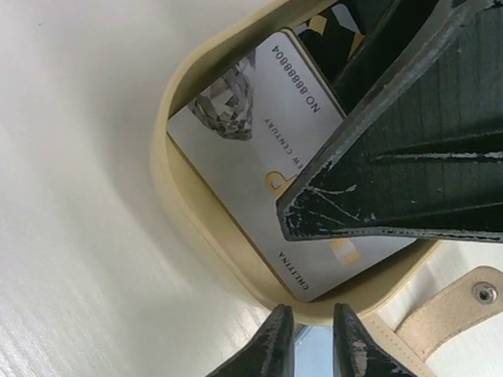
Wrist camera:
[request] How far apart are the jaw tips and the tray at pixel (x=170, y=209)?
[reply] 0.069m
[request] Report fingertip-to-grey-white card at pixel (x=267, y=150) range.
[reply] 0.061m
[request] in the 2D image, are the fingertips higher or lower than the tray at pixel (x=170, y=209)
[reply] lower
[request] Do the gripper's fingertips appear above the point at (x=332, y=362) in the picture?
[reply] yes
